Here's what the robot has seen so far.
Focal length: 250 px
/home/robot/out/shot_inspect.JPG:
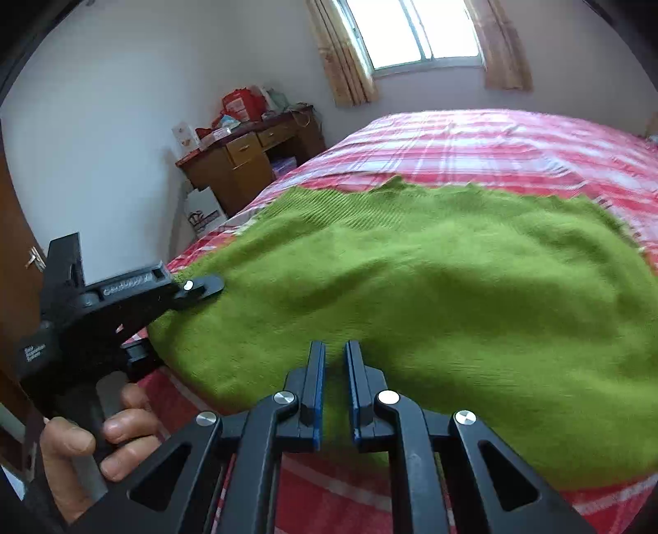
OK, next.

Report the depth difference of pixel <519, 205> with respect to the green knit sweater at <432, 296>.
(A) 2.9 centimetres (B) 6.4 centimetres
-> (B) 6.4 centimetres
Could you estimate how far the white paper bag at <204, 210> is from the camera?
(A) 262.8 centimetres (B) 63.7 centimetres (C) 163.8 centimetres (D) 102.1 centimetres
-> (C) 163.8 centimetres
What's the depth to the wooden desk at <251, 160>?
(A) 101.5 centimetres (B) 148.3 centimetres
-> (B) 148.3 centimetres
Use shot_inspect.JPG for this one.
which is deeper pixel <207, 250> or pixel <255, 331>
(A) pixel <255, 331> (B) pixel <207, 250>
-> (B) pixel <207, 250>
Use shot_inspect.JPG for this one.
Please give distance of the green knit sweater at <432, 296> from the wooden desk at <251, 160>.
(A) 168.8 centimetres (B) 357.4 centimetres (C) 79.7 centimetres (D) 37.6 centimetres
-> (A) 168.8 centimetres
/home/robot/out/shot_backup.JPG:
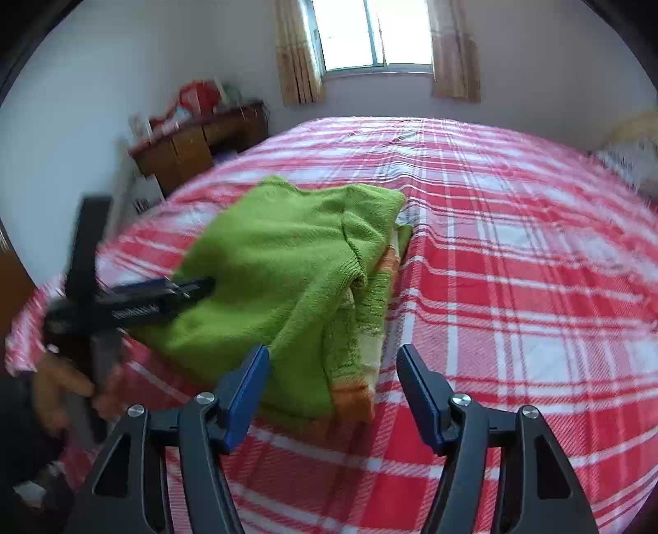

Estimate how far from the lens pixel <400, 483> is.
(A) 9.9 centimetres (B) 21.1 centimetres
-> (A) 9.9 centimetres
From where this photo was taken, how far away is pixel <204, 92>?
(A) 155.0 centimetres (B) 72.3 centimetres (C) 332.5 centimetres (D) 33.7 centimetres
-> (A) 155.0 centimetres
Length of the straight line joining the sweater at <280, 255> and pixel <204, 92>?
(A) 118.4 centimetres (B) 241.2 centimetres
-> (B) 241.2 centimetres
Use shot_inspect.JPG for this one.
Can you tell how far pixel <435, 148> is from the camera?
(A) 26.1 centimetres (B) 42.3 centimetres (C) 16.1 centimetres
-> (B) 42.3 centimetres
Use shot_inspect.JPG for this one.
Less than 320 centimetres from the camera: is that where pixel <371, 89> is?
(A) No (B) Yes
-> (B) Yes
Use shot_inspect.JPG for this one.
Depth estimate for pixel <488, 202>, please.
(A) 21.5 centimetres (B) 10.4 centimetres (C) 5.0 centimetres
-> (A) 21.5 centimetres
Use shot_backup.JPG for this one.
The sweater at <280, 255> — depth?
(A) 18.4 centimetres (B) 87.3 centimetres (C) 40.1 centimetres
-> (A) 18.4 centimetres
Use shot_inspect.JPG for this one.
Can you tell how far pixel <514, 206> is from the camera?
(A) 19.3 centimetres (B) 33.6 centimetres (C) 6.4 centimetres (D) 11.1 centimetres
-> (A) 19.3 centimetres
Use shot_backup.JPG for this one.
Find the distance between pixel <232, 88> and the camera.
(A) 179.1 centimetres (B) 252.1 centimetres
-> (A) 179.1 centimetres
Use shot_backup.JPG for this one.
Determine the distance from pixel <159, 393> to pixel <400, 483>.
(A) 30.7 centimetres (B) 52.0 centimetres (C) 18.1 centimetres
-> (C) 18.1 centimetres
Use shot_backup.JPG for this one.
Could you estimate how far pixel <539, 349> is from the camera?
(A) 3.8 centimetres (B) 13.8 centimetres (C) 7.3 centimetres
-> (B) 13.8 centimetres
